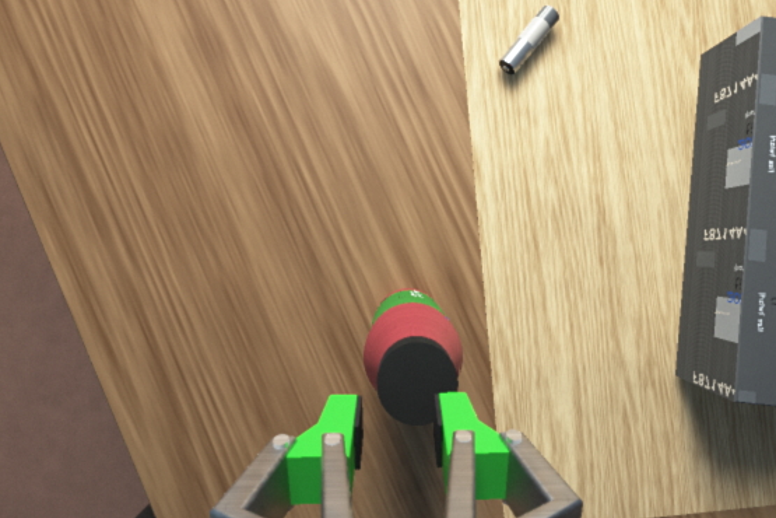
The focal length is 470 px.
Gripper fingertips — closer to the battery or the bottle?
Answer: the bottle
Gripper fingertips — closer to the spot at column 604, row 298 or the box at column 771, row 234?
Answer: the spot at column 604, row 298
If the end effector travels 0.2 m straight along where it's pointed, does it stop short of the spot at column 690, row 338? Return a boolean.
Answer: false
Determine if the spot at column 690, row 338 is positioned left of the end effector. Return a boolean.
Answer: false
